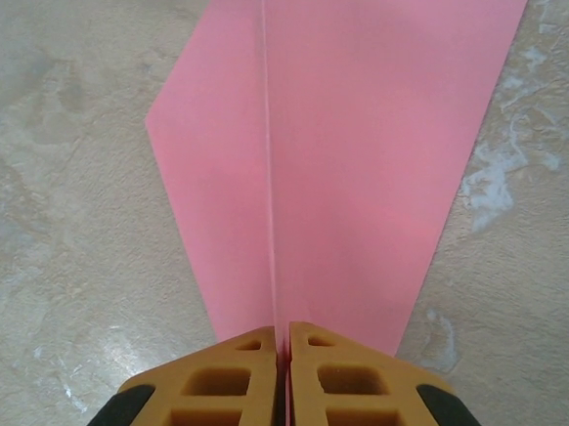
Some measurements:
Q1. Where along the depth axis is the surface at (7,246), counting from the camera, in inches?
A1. 5

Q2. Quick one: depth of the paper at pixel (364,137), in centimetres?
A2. 11

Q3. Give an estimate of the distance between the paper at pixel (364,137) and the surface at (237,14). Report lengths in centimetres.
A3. 6

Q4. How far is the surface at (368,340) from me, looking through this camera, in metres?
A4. 0.10

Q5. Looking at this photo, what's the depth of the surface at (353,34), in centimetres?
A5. 12

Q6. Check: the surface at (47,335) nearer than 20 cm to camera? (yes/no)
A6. yes

